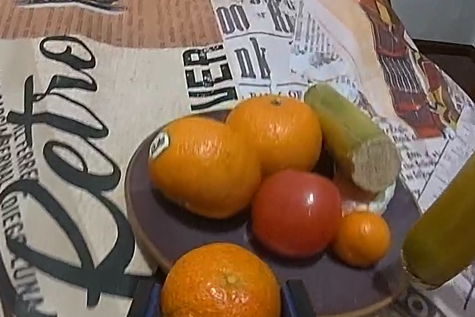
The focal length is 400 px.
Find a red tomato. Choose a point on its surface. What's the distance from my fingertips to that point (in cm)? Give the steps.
Where the fingertips would meet: at (223, 293), depth ≈ 13.1 cm
Red tomato: at (295, 209), depth ≈ 20.1 cm
Ahead = object depth − fingertip depth = 20.1 − 13.1 = 7.0 cm
Right of the fingertips ≈ 3.7 cm
Down from the fingertips ≈ -2.5 cm
Straight-line distance = √(ahead² + right² + down²) = √(7.0² + 3.7² + (-2.5)²) = 8.3 cm
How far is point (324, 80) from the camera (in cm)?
36.5
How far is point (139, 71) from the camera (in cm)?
34.4
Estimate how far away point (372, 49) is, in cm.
39.8
